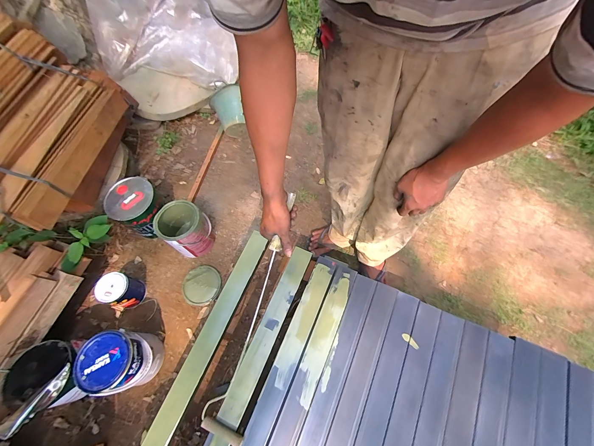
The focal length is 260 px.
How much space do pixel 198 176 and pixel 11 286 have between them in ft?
2.495

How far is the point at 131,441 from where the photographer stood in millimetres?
839

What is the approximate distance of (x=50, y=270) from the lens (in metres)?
0.946

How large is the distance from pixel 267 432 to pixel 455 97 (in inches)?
31.47

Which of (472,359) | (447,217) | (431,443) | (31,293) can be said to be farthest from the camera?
(447,217)

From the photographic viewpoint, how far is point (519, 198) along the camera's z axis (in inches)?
44.12

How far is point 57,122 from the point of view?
91.0cm

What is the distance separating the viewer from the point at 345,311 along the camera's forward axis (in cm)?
69.9

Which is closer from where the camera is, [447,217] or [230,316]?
[230,316]

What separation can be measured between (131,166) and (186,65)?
63.6 cm

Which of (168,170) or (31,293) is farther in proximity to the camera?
(168,170)

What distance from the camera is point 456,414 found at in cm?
59.4

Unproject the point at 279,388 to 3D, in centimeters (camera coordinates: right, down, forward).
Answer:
(-4.2, 40.7, 63.5)

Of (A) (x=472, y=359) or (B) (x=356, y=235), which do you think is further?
(B) (x=356, y=235)

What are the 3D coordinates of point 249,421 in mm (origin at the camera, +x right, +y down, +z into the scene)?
(-112, 471, 613)

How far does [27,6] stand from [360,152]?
163.9 centimetres

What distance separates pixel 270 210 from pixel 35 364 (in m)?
0.949

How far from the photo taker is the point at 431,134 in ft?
1.624

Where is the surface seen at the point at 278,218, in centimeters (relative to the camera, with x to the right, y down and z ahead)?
(-3.7, -0.8, 53.1)

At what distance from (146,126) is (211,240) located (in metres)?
0.741

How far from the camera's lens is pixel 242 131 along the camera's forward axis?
49.61 inches

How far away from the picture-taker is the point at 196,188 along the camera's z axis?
1207mm

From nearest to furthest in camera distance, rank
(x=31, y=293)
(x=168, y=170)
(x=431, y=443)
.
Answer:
(x=431, y=443) < (x=31, y=293) < (x=168, y=170)
